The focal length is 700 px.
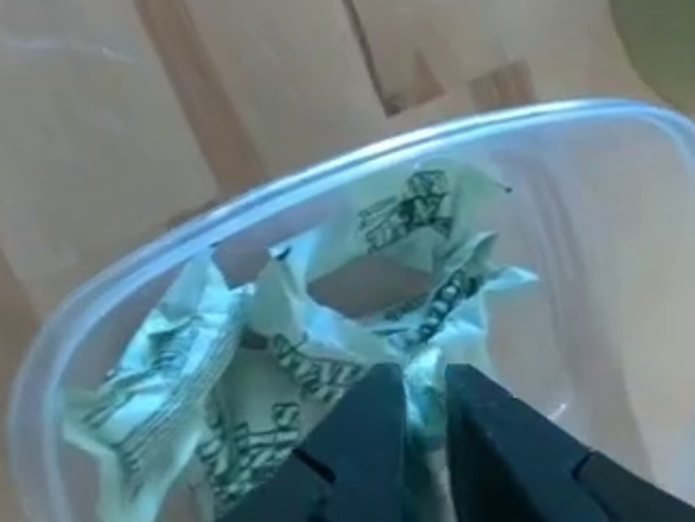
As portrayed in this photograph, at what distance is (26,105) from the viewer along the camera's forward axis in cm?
13.6

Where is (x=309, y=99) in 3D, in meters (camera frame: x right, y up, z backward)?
(-0.008, 0.036, -0.158)

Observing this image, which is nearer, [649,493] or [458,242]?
[649,493]

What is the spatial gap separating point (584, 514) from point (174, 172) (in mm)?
111

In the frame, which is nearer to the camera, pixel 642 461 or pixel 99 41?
pixel 99 41

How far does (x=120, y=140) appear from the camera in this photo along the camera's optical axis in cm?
14.3

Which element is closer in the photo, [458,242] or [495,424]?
[495,424]

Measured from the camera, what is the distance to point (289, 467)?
0.071 m

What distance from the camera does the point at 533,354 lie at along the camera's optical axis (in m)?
0.188

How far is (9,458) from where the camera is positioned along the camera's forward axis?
0.458ft

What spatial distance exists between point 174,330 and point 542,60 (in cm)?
11.6

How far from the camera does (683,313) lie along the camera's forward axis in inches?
8.23

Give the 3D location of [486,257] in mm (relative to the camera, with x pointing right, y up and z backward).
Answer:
(32, 1, -159)

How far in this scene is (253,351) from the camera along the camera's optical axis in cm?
14.3

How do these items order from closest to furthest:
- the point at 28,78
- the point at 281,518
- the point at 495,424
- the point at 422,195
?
1. the point at 281,518
2. the point at 495,424
3. the point at 28,78
4. the point at 422,195

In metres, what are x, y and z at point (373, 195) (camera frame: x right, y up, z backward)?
(0.006, 0.014, -0.155)

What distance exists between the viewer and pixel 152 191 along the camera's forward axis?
14.6 cm

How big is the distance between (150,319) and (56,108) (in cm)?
4.5

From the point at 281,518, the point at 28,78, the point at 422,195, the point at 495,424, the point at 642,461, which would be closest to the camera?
the point at 281,518

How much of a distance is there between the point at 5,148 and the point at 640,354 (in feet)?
0.572

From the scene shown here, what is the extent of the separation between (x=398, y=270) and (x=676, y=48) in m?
0.093

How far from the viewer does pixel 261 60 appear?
0.153m

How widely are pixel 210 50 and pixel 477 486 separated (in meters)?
0.106
